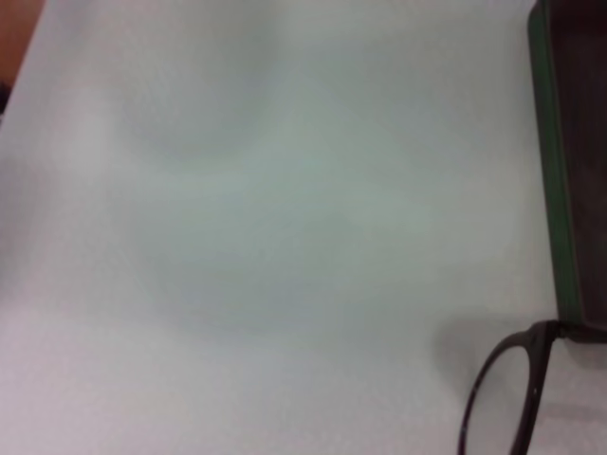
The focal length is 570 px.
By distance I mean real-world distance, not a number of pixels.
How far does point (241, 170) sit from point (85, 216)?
0.088 m

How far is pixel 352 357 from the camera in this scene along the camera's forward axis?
28.6 cm

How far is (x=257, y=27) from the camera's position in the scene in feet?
1.085

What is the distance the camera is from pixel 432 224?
0.298 m

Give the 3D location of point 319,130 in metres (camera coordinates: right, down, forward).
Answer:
(0.005, -0.054, 0.313)

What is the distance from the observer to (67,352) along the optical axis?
11.72 inches

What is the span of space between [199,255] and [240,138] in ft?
0.224

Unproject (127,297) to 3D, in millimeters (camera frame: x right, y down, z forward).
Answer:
(-95, 36, 302)

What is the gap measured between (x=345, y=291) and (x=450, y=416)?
0.079 m

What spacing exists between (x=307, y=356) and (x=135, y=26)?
21.6cm

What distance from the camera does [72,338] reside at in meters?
0.299

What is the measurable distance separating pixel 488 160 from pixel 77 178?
223mm

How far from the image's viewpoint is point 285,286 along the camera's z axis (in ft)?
0.972

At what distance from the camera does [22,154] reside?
0.324m

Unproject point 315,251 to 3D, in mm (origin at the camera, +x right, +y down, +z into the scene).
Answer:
(3, 12, 299)

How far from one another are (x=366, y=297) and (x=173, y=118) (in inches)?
5.80

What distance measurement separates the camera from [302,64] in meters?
0.322

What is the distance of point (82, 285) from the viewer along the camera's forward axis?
1.001ft
